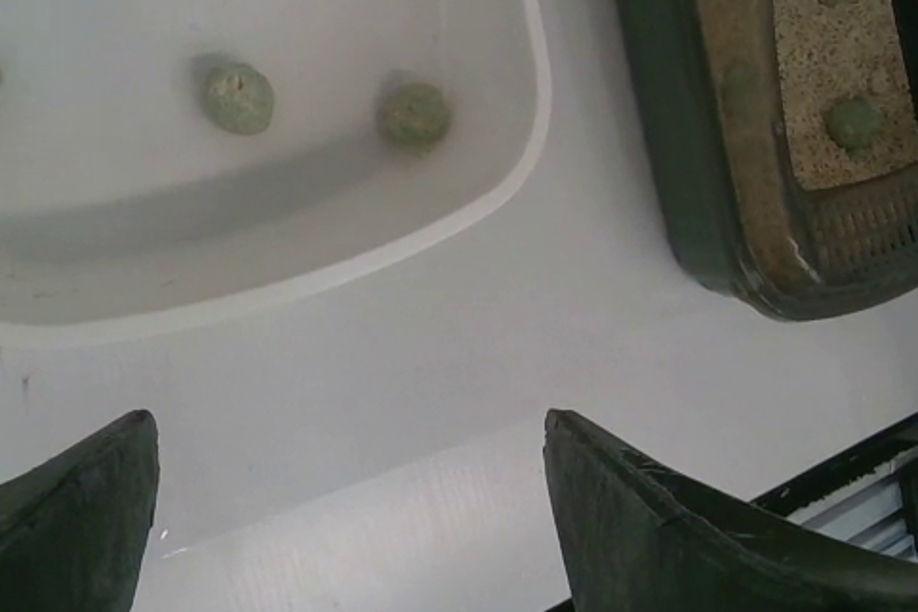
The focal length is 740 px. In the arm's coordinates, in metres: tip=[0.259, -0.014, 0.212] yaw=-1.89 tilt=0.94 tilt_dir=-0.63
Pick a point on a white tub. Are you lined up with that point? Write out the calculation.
White tub: at (498, 164)
Where the gripper would land if it went straight down: (183, 378)
Gap right in the image ~ 0.125 m
Gap up in the image ~ 0.092 m
Image right, in the arm's axes = (cos(yaw), sin(yaw)) = (cos(-1.89), sin(-1.89)) = (-0.314, -0.949)
Image up, in the arm's axes = (-sin(yaw), cos(yaw)) = (0.949, -0.314)
Move = gap right * image right + gap up * image up = 0.125 * (-0.314, -0.949) + 0.092 * (0.949, -0.314) = (0.048, -0.148) m
Goal = tip + move = (0.259, -0.014) + (0.048, -0.148) = (0.307, -0.162) m
Distance to move = sqrt(0.048**2 + (-0.148)**2) = 0.156 m
Lined up (within 0.02 m)? 0.156 >= 0.02, so no
